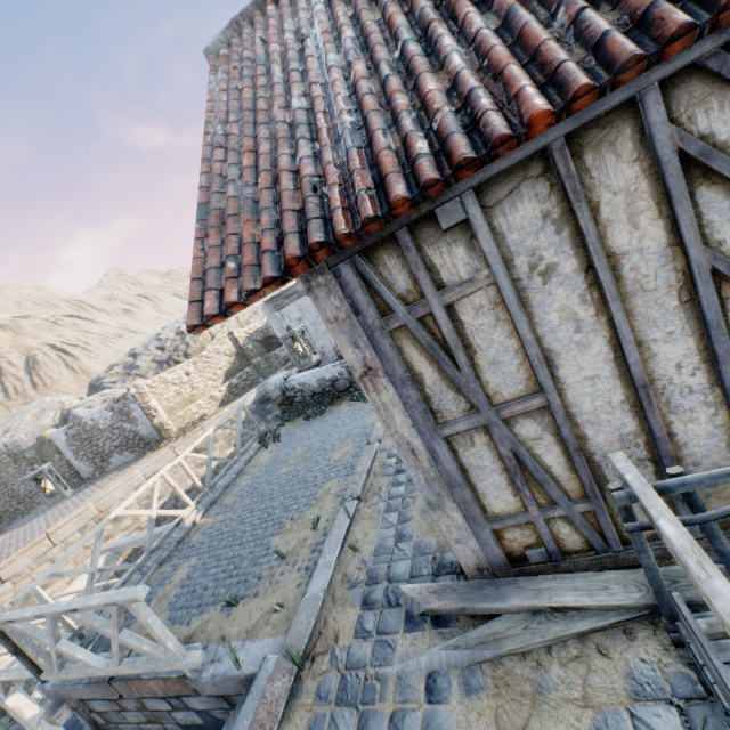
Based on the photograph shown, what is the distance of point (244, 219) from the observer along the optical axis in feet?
8.91

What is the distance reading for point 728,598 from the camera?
134 centimetres

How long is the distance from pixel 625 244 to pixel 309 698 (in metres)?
3.94

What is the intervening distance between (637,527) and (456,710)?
168 centimetres

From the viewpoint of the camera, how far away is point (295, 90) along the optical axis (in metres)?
3.07

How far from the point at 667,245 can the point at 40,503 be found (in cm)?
2777

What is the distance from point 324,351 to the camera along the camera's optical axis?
33.6 ft

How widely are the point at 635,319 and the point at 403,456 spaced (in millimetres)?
1731

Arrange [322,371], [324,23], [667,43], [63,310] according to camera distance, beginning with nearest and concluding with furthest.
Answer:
[667,43]
[324,23]
[322,371]
[63,310]

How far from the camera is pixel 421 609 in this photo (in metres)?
3.07

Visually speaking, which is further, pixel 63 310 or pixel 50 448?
pixel 63 310

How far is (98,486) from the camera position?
637 inches

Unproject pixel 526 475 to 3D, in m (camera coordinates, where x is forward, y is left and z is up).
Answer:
(2.62, -1.16, -0.79)

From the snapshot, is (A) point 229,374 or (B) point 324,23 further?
(A) point 229,374

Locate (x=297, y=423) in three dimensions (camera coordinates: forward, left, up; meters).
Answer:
(9.89, 1.84, -1.59)

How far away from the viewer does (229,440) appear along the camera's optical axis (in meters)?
16.9

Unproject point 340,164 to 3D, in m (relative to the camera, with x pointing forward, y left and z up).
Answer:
(2.44, 0.16, 1.34)

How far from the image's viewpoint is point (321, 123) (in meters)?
2.65

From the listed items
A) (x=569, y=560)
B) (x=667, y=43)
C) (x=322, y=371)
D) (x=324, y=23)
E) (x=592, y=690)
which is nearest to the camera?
(x=667, y=43)

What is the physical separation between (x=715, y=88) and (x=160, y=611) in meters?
7.32

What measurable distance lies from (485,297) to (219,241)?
81.6 inches

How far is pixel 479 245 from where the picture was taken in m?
2.13

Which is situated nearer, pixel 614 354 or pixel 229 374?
pixel 614 354
